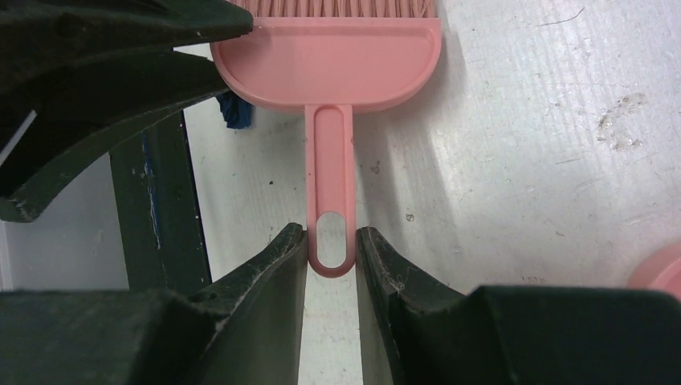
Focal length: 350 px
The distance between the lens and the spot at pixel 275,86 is 17 centimeters.
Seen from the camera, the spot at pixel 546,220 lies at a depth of 17 centimeters.
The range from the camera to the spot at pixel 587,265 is 17 centimeters.
